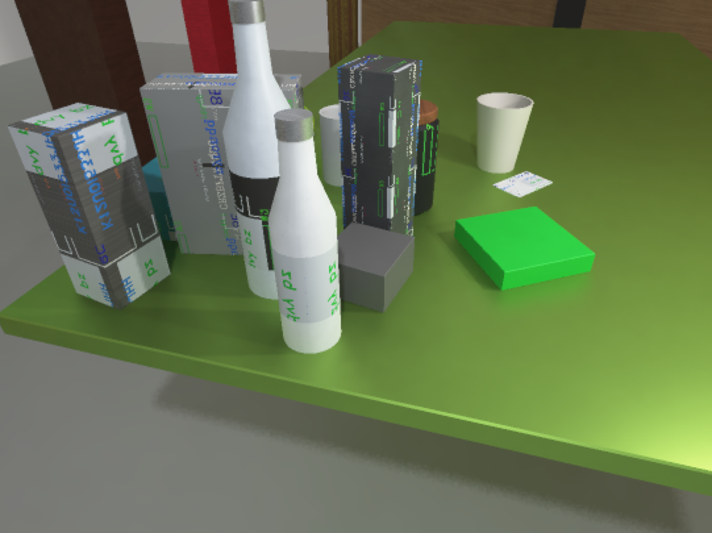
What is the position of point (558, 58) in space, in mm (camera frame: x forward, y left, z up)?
(1486, -614, 631)

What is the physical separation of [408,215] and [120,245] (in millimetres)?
336

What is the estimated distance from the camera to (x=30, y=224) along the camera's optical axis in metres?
2.337

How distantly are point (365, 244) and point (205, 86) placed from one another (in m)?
0.241

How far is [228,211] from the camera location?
60.8 centimetres

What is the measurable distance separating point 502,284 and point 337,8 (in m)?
2.307

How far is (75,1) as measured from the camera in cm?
208.6

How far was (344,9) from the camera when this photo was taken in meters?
2.451

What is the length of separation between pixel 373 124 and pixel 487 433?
1.078 ft

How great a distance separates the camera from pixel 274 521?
46.87 inches

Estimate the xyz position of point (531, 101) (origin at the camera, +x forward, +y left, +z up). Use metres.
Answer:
(0.789, -0.280, 0.264)

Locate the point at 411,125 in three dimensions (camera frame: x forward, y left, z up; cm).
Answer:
(56.7, -6.3, 16.1)

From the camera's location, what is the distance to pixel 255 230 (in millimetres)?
521

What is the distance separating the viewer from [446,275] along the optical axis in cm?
60.2

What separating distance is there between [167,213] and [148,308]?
0.476ft

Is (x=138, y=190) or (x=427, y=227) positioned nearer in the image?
(x=138, y=190)

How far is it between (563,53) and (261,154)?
142.1cm

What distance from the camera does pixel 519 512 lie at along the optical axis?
3.912ft

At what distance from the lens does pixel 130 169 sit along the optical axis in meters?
0.522
